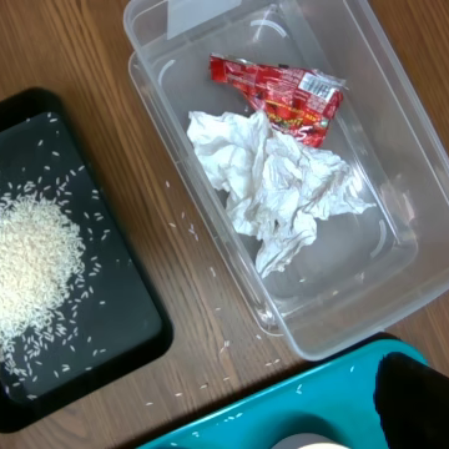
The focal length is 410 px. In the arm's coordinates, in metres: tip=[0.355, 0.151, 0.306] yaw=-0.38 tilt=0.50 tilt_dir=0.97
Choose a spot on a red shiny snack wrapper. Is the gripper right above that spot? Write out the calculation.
Red shiny snack wrapper: at (298, 95)
Where the gripper would land: (147, 270)
Gap right in the picture ≈ 0.142 m
Gap up in the picture ≈ 0.170 m
Picture right, in the arm's axes = (cos(yaw), sin(yaw)) = (cos(-0.38), sin(-0.38)) = (0.929, -0.371)
Picture up, in the arm's axes = (-sin(yaw), cos(yaw)) = (0.371, 0.929)
Move = gap right · picture right + gap up · picture up = 0.142 · (0.929, -0.371) + 0.170 · (0.371, 0.929) = (0.195, 0.105) m
Target = tip + move = (0.355, 0.151) + (0.195, 0.105) = (0.550, 0.256) m
Length of the move = √(0.195² + 0.105²) = 0.221 m
Lined up (within 0.02 m)? 0.221 ≥ 0.02, so no
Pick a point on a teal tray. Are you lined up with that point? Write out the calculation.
Teal tray: at (321, 403)
Where the gripper would land: (147, 270)
Gap right in the picture ≈ 0.180 m
Gap up in the picture ≈ -0.137 m
Picture right, in the arm's axes = (cos(yaw), sin(yaw)) = (cos(-0.38), sin(-0.38)) = (0.929, -0.371)
Picture up, in the arm's axes = (-sin(yaw), cos(yaw)) = (0.371, 0.929)
Move = gap right · picture right + gap up · picture up = 0.180 · (0.929, -0.371) + (-0.137) · (0.371, 0.929) = (0.116, -0.194) m
Target = tip + move = (0.355, 0.151) + (0.116, -0.194) = (0.471, -0.043) m
Length of the move = √(0.116² + (-0.194)²) = 0.226 m
Lined up (within 0.02 m)? 0.226 ≥ 0.02, so no
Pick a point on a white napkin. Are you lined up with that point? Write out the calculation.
White napkin: at (287, 180)
Where the gripper would land: (147, 270)
Gap right in the picture ≈ 0.130 m
Gap up in the picture ≈ 0.087 m
Picture right, in the arm's axes = (cos(yaw), sin(yaw)) = (cos(-0.38), sin(-0.38)) = (0.929, -0.371)
Picture up, in the arm's axes = (-sin(yaw), cos(yaw)) = (0.371, 0.929)
Move = gap right · picture right + gap up · picture up = 0.130 · (0.929, -0.371) + 0.087 · (0.371, 0.929) = (0.153, 0.033) m
Target = tip + move = (0.355, 0.151) + (0.153, 0.033) = (0.508, 0.184) m
Length of the move = √(0.153² + 0.033²) = 0.157 m
Lined up (within 0.02 m)? 0.157 ≥ 0.02, so no
